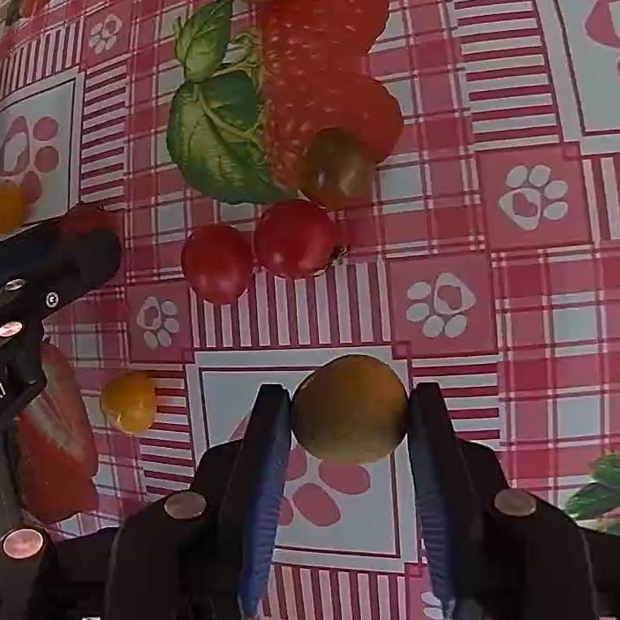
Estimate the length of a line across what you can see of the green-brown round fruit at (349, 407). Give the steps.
Physical span ≈ 2.4 cm
Endpoints: (349, 354), (349, 465)
Apparent span = 465 − 354 = 111 px
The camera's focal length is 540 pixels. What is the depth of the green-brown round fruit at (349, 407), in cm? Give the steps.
Distance = focal length × physical span / apparent span = 540 × 2.4 / 111 = 11.7 cm
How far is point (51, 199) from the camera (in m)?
0.204
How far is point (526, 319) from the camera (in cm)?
14.3
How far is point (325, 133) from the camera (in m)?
0.149
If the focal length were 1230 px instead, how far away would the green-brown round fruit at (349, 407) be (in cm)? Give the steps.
Distance = focal length × physical span / apparent span = 1230 × 2.4 / 111 = 26.6 cm
